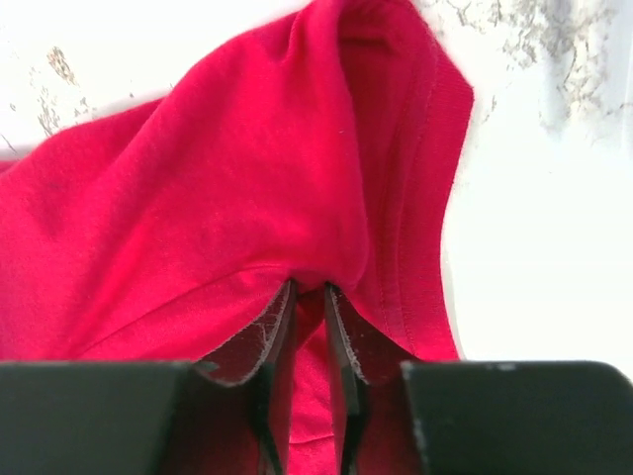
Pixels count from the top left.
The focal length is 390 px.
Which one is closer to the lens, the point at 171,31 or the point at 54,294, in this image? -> The point at 171,31.
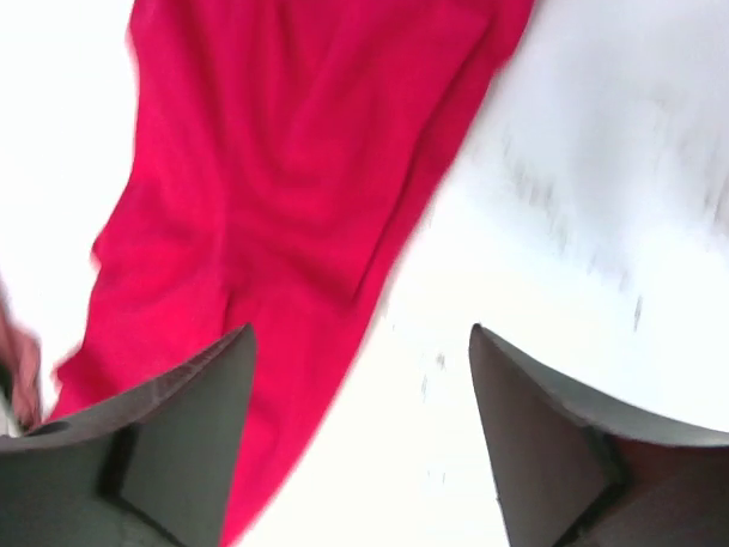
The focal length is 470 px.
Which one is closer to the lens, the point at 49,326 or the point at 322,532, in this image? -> The point at 322,532.
